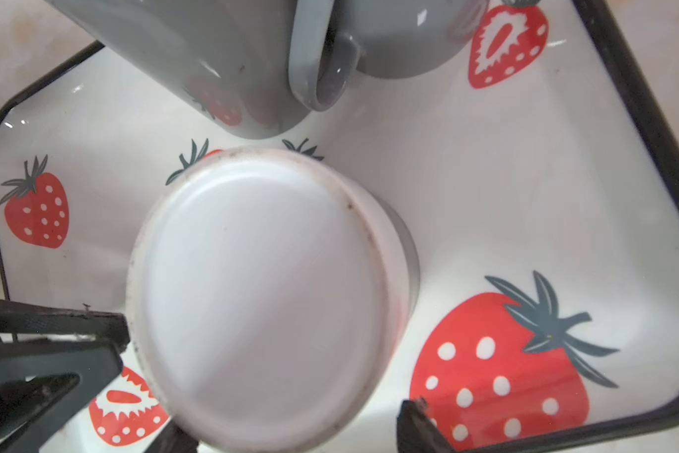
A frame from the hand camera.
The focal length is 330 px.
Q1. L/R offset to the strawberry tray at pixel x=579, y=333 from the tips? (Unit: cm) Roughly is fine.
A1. 12 cm to the right.

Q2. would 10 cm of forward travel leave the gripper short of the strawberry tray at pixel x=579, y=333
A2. No.

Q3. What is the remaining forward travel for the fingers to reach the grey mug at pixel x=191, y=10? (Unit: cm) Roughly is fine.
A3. Approx. 5 cm.

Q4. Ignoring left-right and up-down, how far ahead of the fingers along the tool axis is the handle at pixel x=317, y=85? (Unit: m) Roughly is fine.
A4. Approx. 0.09 m.

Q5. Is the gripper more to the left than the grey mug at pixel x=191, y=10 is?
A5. No.

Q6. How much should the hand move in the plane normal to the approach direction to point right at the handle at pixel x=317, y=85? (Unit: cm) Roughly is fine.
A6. 1 cm to the right, 8 cm up.

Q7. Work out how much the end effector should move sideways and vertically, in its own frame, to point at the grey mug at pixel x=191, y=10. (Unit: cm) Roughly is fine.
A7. 3 cm to the left, 10 cm up.

